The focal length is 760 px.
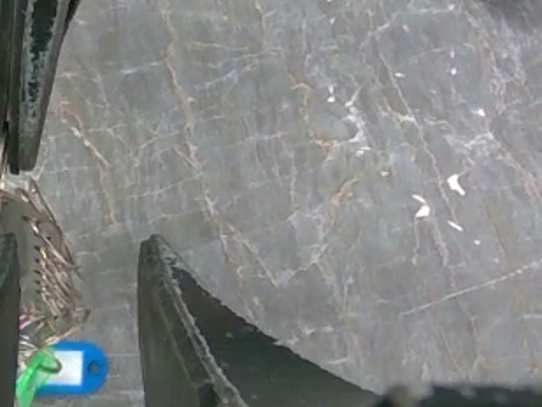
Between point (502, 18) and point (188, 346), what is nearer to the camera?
point (188, 346)

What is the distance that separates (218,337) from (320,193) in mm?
298

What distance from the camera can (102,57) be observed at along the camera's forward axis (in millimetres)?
371

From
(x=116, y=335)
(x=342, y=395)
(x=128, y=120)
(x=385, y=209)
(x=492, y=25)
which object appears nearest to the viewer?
(x=342, y=395)

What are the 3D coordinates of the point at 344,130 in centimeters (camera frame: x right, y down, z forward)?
(3.5, -3.8, 40.6)

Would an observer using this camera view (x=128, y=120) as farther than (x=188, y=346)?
Yes

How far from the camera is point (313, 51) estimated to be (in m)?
0.414

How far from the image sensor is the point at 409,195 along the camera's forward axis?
1.339ft

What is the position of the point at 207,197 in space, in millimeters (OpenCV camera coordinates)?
(-31, -3, 370)

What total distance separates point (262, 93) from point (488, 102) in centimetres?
12.6

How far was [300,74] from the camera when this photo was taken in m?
0.407

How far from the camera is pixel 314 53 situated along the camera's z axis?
0.414 metres

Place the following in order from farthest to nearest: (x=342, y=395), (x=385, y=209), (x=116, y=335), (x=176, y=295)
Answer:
1. (x=385, y=209)
2. (x=116, y=335)
3. (x=176, y=295)
4. (x=342, y=395)

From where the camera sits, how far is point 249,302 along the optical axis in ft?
1.189

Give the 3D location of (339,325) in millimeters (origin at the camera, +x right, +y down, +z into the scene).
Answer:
(29, 56, 375)

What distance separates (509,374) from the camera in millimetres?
398

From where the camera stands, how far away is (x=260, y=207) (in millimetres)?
378

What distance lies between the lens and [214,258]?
362 mm

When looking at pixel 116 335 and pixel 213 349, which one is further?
pixel 116 335

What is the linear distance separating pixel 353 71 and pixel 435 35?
0.185 feet

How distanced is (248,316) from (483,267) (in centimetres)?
12.5

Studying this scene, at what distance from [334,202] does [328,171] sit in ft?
0.054

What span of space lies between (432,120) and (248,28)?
0.107 meters
